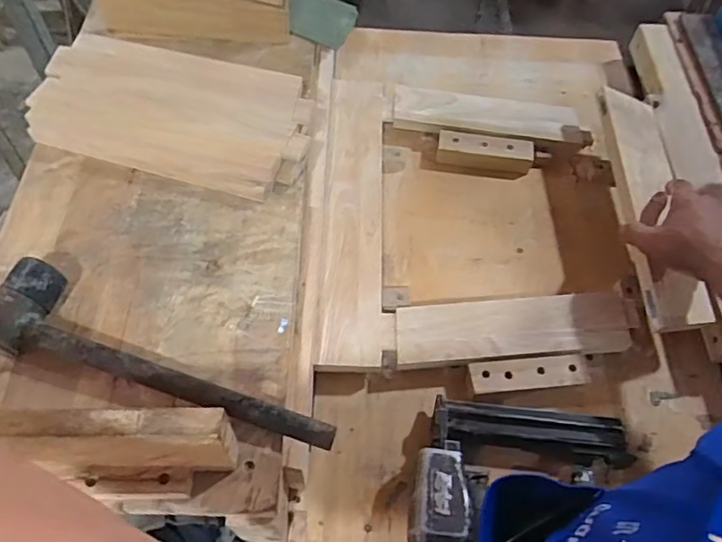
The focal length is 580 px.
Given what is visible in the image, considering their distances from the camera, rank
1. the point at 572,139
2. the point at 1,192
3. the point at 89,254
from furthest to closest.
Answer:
the point at 1,192
the point at 572,139
the point at 89,254

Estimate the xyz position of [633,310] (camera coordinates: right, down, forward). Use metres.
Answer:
(0.334, 0.049, 0.714)

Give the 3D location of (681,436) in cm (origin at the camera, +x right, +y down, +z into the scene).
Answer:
(36.5, 18.9, 66.3)

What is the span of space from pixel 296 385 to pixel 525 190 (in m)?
0.47

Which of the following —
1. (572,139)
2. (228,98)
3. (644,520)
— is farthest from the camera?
(572,139)

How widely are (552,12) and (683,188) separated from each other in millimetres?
2204

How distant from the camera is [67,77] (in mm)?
664

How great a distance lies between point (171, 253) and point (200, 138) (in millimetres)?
130

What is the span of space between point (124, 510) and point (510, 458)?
1.301ft

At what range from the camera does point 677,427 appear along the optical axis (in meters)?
0.67

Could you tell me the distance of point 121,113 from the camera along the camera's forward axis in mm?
645

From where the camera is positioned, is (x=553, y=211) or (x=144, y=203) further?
(x=553, y=211)

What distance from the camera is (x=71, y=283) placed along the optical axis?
1.861 ft

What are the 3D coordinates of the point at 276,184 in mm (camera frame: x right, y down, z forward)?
(-93, -95, 639)

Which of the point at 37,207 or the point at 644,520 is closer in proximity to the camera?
the point at 644,520

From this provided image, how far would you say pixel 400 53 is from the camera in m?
0.99

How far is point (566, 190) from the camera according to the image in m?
0.86

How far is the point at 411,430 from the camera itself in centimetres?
66.4

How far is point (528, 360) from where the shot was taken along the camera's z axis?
67.4 centimetres

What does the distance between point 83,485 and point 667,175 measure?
2.488 ft

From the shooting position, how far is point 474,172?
34.05 inches

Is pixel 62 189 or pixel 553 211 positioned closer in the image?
pixel 62 189

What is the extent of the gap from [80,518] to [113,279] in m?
0.32
